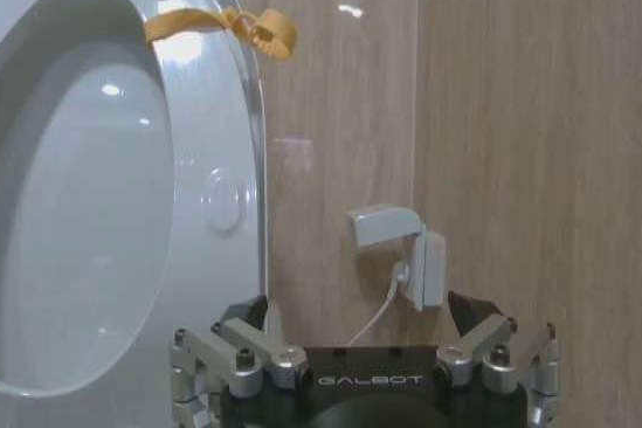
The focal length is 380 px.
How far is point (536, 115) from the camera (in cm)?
44.3
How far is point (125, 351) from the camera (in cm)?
31.7
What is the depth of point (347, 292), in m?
0.675
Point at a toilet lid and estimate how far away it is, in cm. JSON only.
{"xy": [116, 234], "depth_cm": 39.2}
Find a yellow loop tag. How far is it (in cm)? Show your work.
Location: (269, 32)
Edge pixels: (150, 19), (295, 36)
Apparent size = √((295 − 150)² + (36 − 19)²) = 146 px
Physical size ≈ 14.9 cm
Distance from the camera = focal length × physical size / apparent size = 380 × 14.9 / 146 = 38.8 cm
